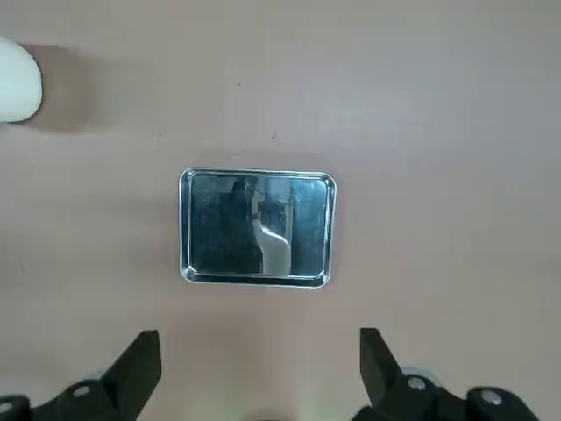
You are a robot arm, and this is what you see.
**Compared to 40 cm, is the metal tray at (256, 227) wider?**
No.

